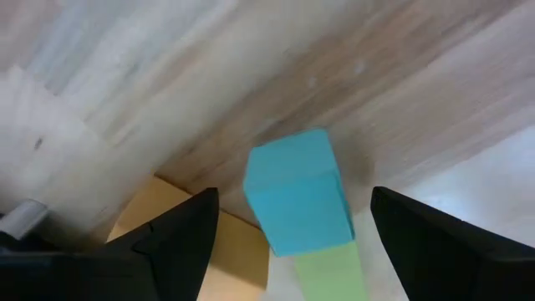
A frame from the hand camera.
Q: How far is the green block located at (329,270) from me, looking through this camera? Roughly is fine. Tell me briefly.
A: 14 cm from the camera.
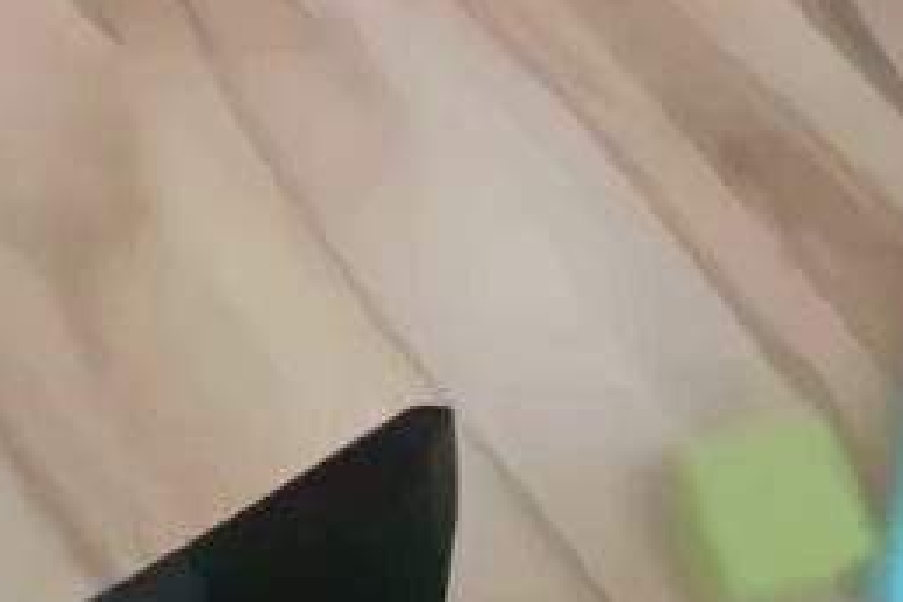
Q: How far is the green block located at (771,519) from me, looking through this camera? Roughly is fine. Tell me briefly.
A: 22 cm from the camera.
